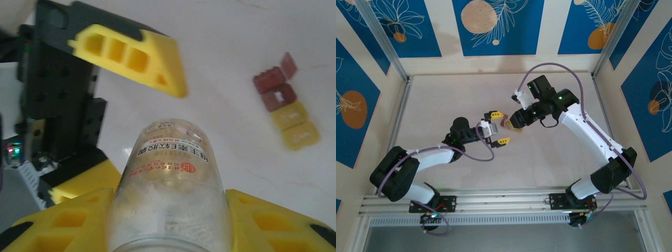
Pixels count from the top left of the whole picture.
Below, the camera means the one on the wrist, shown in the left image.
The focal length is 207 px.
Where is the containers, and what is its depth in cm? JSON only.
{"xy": [286, 110], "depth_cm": 27.6}
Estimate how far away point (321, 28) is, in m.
0.29
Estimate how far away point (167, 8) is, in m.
0.39
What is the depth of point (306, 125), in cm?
26.6
